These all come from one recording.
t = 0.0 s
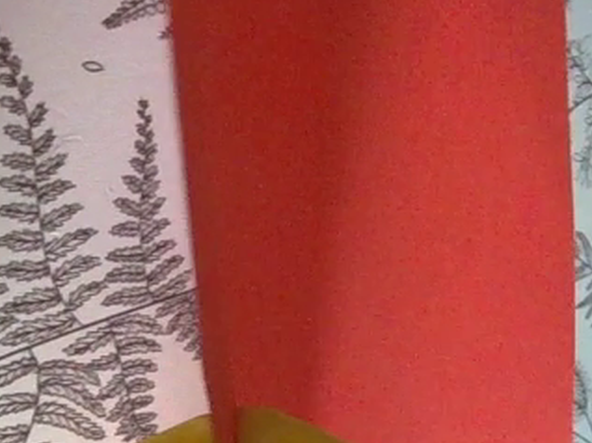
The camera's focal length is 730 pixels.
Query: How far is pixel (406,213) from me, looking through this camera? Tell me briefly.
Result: 163 mm.
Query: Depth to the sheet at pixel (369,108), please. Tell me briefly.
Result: The camera is 149 mm from the sheet at pixel (369,108).
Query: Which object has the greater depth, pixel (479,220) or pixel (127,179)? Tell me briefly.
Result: Pixel (479,220), by depth.
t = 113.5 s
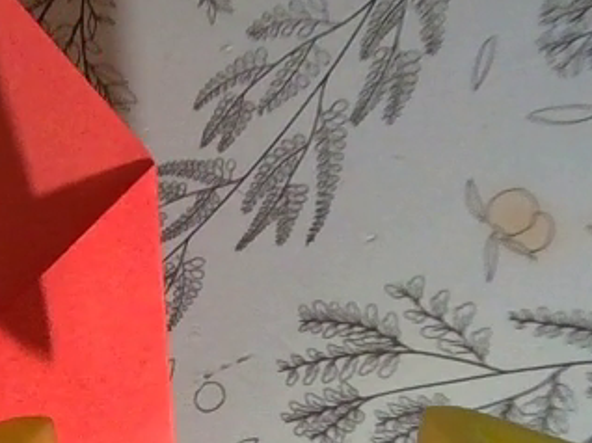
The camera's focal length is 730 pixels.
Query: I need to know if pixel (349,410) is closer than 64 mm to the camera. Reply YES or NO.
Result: NO
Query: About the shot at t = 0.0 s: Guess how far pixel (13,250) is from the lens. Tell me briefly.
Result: Somewhere near 101 mm.
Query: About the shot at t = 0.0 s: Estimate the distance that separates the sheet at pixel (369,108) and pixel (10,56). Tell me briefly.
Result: 76 mm
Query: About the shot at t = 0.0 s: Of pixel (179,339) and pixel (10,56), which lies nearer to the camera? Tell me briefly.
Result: Pixel (10,56) is closer.
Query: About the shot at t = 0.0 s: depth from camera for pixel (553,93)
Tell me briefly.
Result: Around 201 mm.
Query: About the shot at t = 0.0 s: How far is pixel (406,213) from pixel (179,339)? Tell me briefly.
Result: The distance is about 63 mm.
